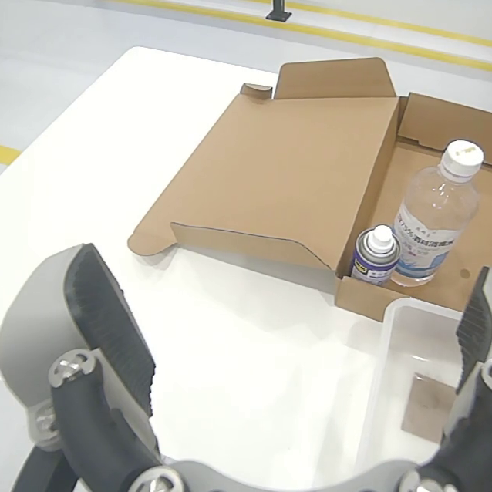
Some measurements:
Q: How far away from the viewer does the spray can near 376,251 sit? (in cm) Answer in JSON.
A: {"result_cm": 34.0}
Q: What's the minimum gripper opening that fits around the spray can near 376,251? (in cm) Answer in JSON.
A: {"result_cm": 4.1}
